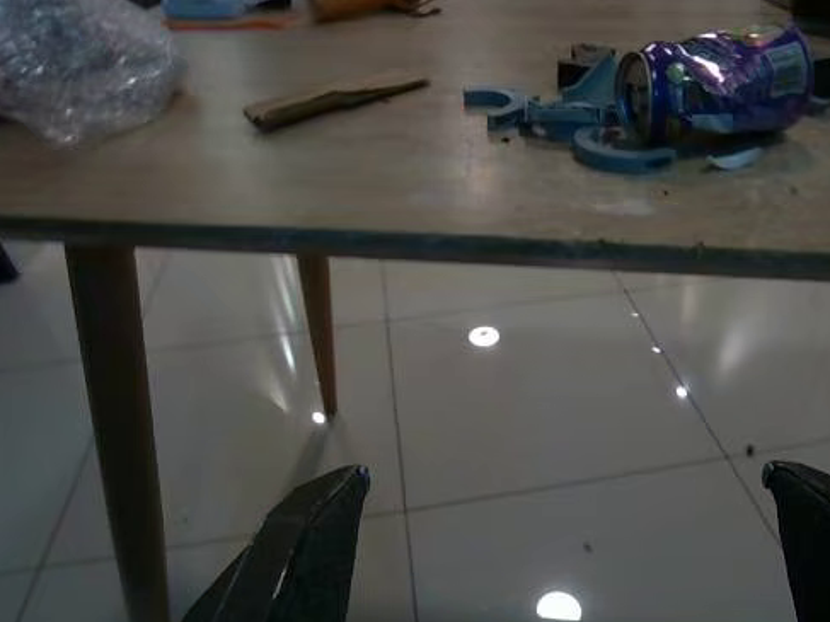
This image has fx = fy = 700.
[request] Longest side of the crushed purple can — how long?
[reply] 11.5 cm
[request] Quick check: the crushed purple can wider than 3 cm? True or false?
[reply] true
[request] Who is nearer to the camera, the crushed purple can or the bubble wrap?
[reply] the crushed purple can
